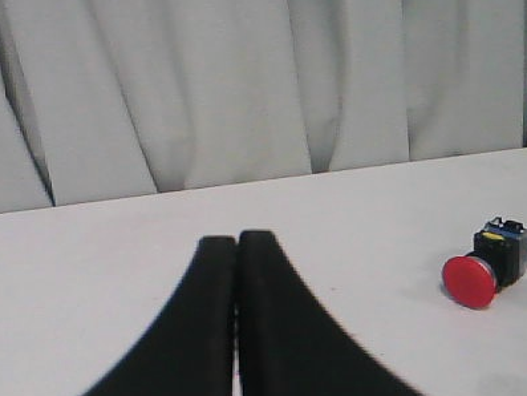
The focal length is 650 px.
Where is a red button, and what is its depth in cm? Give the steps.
Pixel: (469, 281)
Edge pixels: (444, 283), (495, 283)
Apparent span = 495 - 444 = 51 px
True span ≈ 3.8 cm
Depth = focal length * true span / apparent span = 650 * 3.8 / 51 = 48.4 cm
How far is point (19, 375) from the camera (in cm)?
48.1
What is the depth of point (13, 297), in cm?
58.1
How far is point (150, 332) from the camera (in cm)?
8.8
